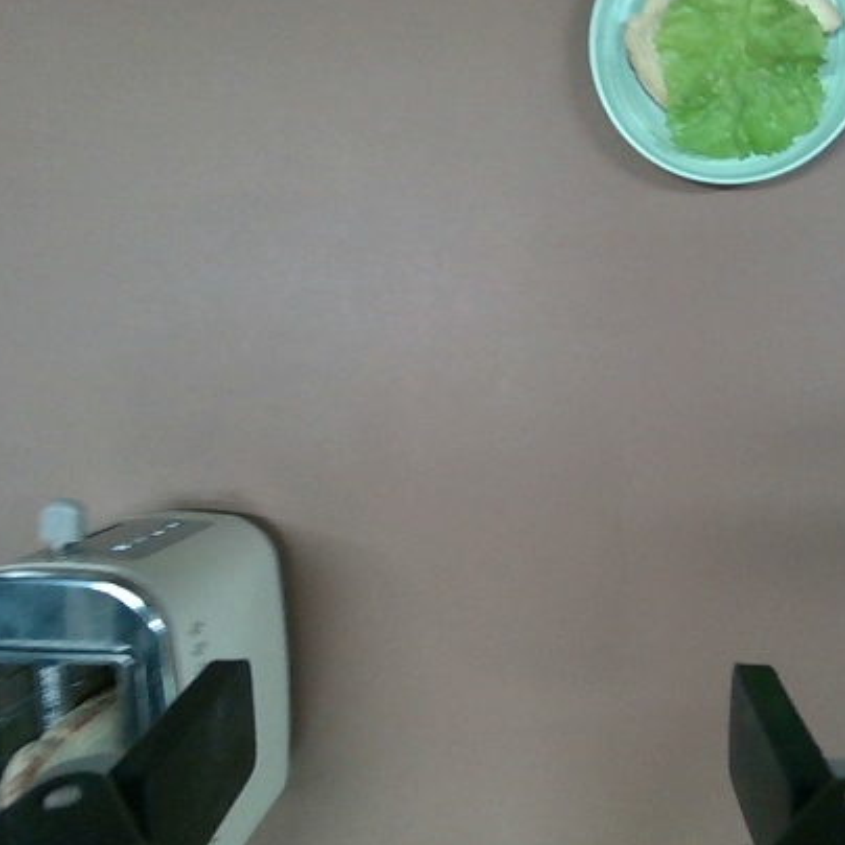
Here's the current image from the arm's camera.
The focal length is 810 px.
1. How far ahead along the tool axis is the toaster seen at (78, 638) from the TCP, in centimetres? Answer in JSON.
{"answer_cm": 30.9}
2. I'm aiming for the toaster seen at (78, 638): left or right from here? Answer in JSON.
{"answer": "left"}
